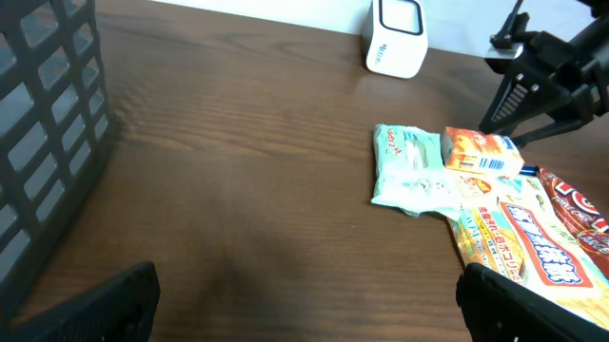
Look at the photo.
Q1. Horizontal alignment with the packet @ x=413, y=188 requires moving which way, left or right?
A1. right

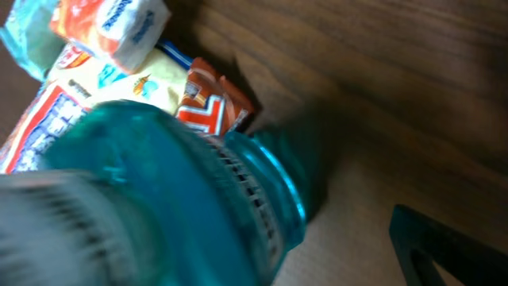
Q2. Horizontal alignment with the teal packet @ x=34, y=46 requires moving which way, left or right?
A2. left

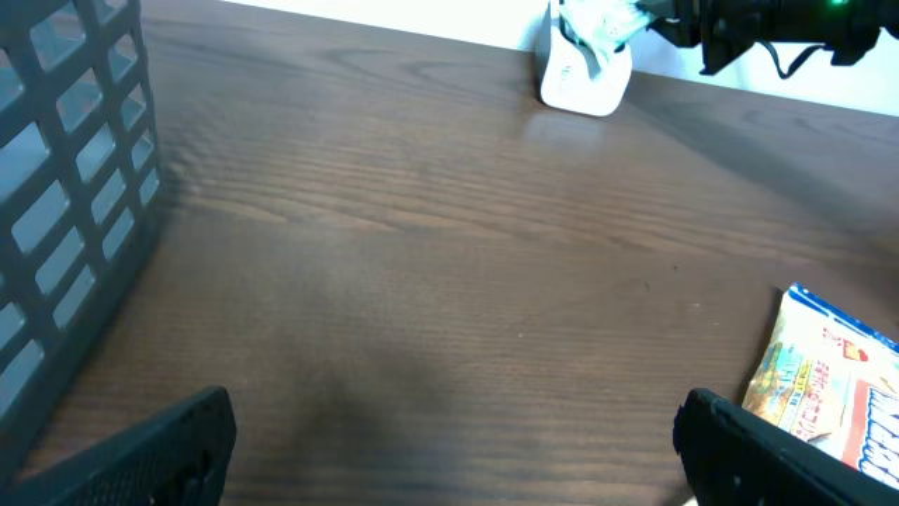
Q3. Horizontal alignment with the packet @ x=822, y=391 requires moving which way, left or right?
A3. right

